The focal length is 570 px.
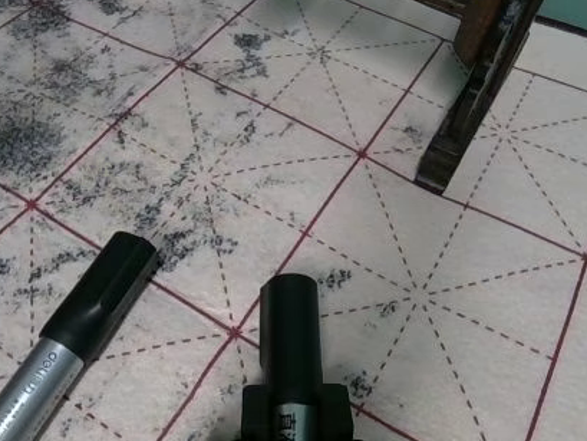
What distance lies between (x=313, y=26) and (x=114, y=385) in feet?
0.693

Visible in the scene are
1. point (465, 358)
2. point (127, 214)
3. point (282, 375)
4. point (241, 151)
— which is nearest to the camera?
point (282, 375)

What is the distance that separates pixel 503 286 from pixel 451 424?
0.059 meters

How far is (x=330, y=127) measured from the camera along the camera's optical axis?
10.35 inches

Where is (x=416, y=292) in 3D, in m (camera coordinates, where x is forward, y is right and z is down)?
(0.215, 0.047, 0.027)

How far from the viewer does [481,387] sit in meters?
0.194

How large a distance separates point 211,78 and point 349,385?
6.41 inches

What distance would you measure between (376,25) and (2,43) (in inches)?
7.79

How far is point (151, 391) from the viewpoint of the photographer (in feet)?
0.616

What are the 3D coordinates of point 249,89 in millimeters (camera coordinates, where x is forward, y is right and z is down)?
(274, -22, -63)

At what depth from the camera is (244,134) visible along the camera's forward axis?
0.256 meters

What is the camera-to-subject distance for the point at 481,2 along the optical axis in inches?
8.81

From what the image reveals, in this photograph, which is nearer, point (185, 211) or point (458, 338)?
point (458, 338)

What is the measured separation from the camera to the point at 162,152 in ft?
0.812

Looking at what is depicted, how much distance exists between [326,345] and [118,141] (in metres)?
0.130

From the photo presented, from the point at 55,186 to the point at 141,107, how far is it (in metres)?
0.056

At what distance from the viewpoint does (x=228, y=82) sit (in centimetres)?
27.6

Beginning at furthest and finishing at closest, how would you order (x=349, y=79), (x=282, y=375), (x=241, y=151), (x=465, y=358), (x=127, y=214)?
(x=349, y=79) → (x=241, y=151) → (x=127, y=214) → (x=465, y=358) → (x=282, y=375)

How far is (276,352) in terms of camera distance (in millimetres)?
166

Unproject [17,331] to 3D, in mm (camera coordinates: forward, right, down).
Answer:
(197, -99, 40)

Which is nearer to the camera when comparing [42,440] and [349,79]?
[42,440]

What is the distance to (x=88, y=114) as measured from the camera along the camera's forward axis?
0.848 feet

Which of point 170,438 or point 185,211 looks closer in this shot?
point 170,438
